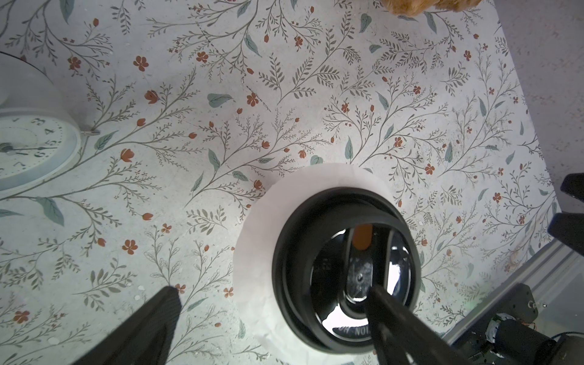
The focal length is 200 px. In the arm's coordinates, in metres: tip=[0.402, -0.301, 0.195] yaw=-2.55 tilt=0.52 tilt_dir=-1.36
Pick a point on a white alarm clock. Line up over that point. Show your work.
White alarm clock: pixel (39, 130)
Going straight down, the gripper lands at: (272, 281)
Offset right in the image ≈ -0.189 m
Offset up in the image ≈ 0.096 m
Image right, in the arm's axes = (cos(yaw), sin(yaw)) = (cos(-2.55), sin(-2.55)) = (-0.830, -0.558)
Image up, in the arm's axes = (-sin(yaw), cos(yaw)) = (0.558, -0.830)
Move = offset right × image right + offset up × image up = -0.189 × (-0.830, -0.558) + 0.096 × (0.558, -0.830) = (0.210, 0.026) m
Goal = tip + move = (0.402, -0.301) + (0.210, 0.026) = (0.612, -0.275) m
Distance to move = √(0.210² + 0.026²) = 0.212 m
Lined up before the move (within 0.02 m)? 0.212 ≥ 0.02, so no
